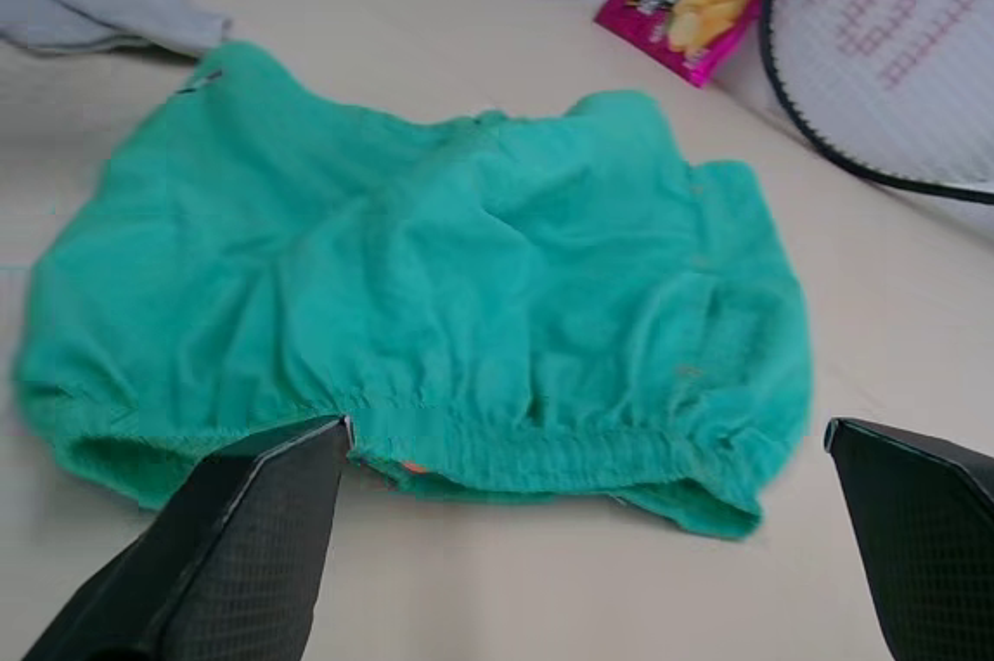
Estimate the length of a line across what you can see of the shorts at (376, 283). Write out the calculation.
True span ≈ 30.4 cm
Opposite edges: (36, 265), (803, 306)
Apparent span = √((803 − 36)² + (306 − 265)²) = 768 px
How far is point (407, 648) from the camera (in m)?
0.184
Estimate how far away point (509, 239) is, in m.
0.266
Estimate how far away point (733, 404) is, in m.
0.262
